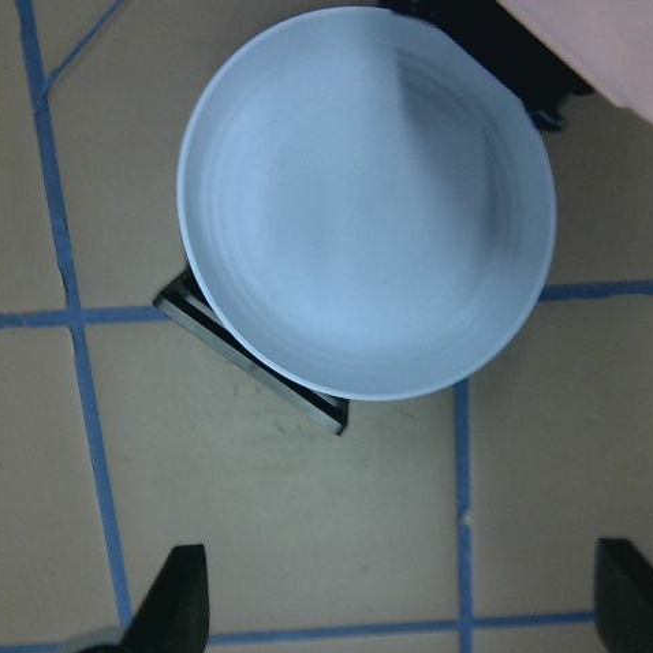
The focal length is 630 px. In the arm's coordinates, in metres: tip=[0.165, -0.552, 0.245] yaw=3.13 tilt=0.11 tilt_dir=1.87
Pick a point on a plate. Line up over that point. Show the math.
Plate: pixel (365, 181)
Spot straight below the gripper: (359, 358)
Error right in the picture ~ 0.007 m
Error up in the picture ~ 0.097 m
Picture right, in the arm's axes = (cos(yaw), sin(yaw)) = (cos(3.13), sin(3.13)) = (-1.000, 0.012)
Picture up, in the arm's axes = (-sin(yaw), cos(yaw)) = (-0.012, -1.000)
Move = error right * picture right + error up * picture up = 0.007 * (-1.000, 0.012) + 0.097 * (-0.012, -1.000) = (-0.008, -0.097) m
Goal = tip + move = (0.165, -0.552) + (-0.008, -0.097) = (0.157, -0.649) m
Distance to move = sqrt((-0.008)**2 + (-0.097)**2) = 0.097 m
Lined up before moving (within 0.02 m)? 0.097 >= 0.02, so no
